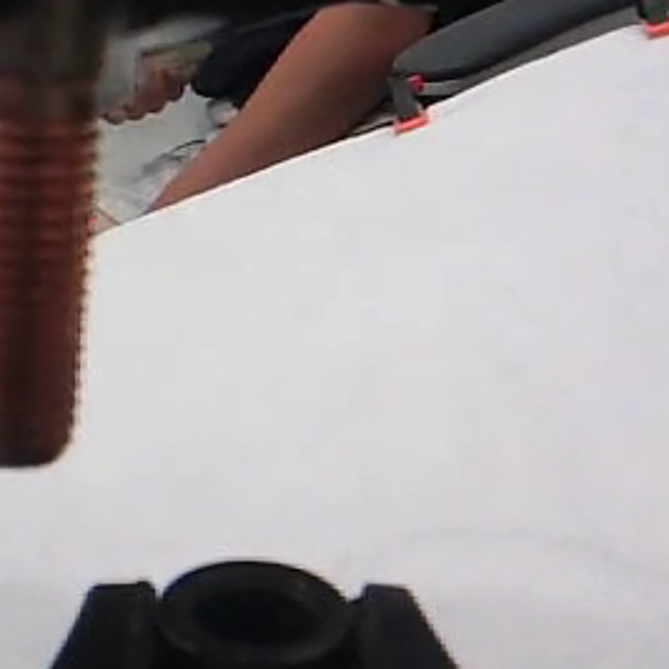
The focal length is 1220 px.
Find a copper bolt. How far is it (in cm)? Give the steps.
Pixel: (41, 129)
Endpoints: (12, 467), (42, 80)
Size in pixels = √((42 - 12)² + (467 - 80)²) = 388 px
Actual size ≈ 2.9 cm
Depth = focal length × actual size / size in pixels = 1220 × 2.9 / 388 = 9.1 cm
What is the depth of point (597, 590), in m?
0.349
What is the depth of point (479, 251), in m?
0.512
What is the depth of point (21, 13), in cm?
8.2
